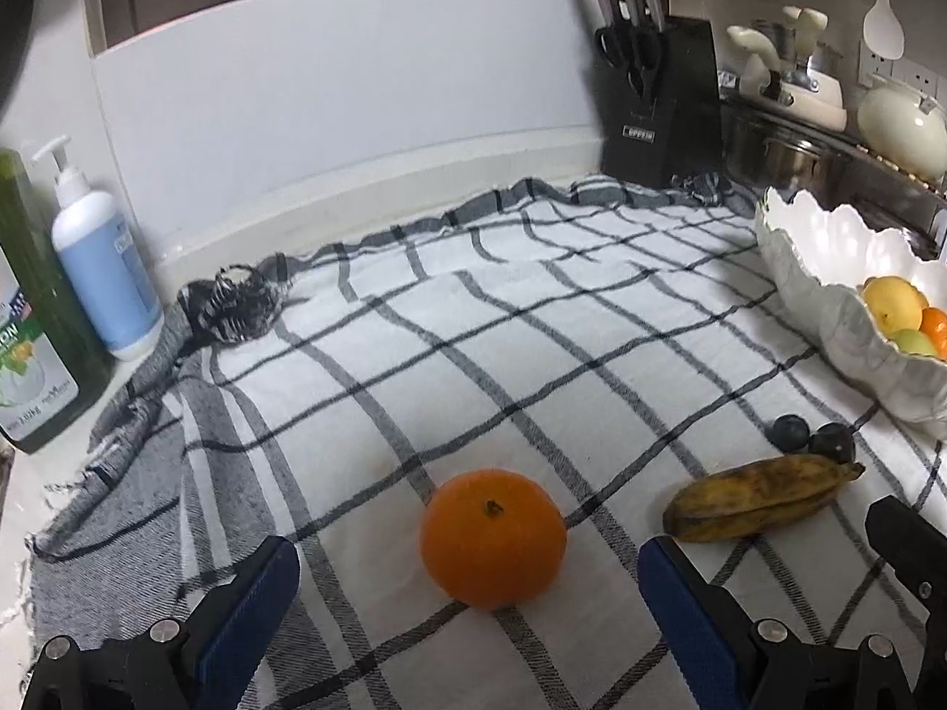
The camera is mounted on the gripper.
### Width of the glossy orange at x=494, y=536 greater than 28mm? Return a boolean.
True

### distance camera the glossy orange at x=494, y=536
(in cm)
About 12.6cm.

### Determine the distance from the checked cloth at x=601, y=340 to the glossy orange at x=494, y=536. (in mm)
About 155mm.

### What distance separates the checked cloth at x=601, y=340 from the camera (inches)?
About 9.5in.

